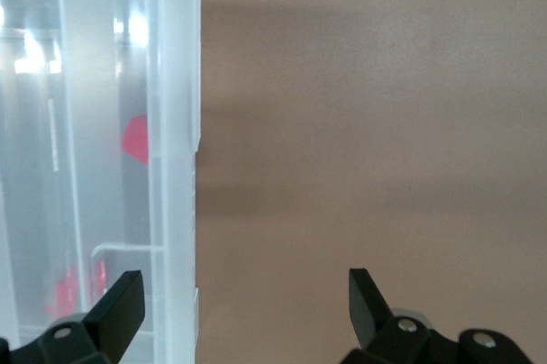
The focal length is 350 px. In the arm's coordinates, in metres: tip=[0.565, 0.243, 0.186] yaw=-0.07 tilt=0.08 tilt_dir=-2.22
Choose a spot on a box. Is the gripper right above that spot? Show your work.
Box: pixel (173, 157)
Spot straight below the gripper: (265, 176)
Offset right in the image ≈ -0.037 m
Offset up in the image ≈ 0.054 m
Image right, in the arm's axes = (cos(yaw), sin(yaw)) = (cos(-0.07), sin(-0.07)) = (0.998, -0.070)
Image up, in the arm's axes = (-sin(yaw), cos(yaw)) = (0.070, 0.998)
Move = offset right · image right + offset up · image up = -0.037 · (0.998, -0.070) + 0.054 · (0.070, 0.998) = (-0.033, 0.056) m
Goal = tip + move = (0.565, 0.243) + (-0.033, 0.056) = (0.532, 0.299) m
Length of the move = √((-0.033)² + 0.056²) = 0.065 m
Lined up (within 0.02 m)? 0.065 ≥ 0.02, so no
